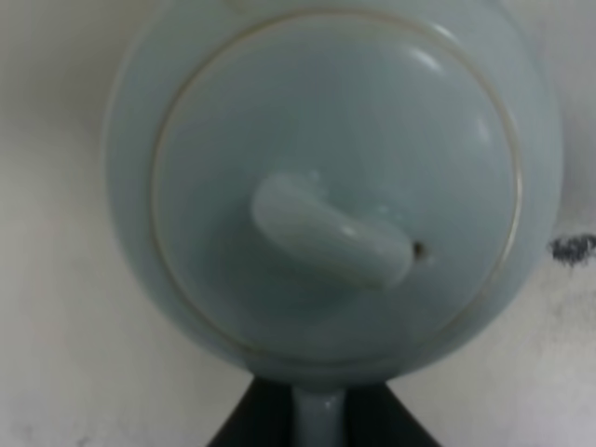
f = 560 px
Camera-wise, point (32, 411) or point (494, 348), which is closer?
point (494, 348)
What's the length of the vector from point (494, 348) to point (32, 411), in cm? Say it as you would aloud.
sixteen centimetres
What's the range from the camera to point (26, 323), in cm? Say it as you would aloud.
nineteen centimetres
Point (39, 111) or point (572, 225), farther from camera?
point (39, 111)
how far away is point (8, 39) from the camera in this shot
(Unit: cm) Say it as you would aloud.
eighteen centimetres
